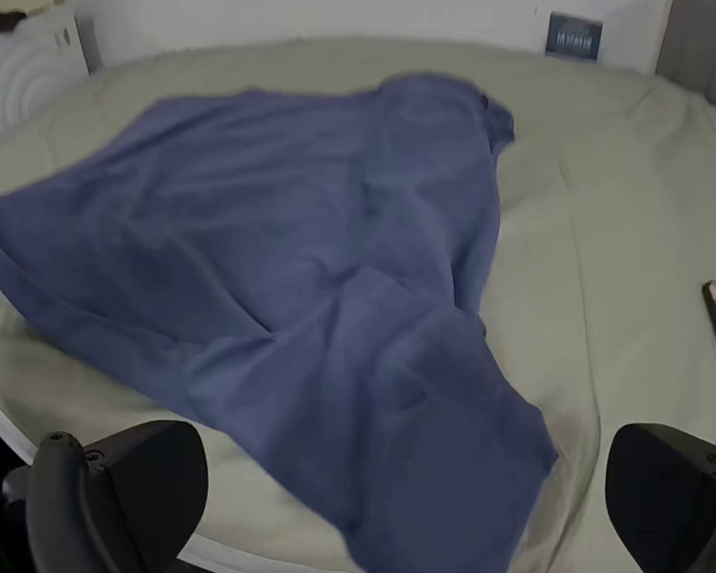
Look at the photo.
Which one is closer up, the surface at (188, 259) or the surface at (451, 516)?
The surface at (451, 516) is closer.

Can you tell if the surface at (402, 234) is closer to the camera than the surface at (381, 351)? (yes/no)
No

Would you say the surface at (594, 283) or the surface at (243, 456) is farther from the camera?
The surface at (594, 283) is further.

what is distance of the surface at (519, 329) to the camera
It's about 9.0 inches away.

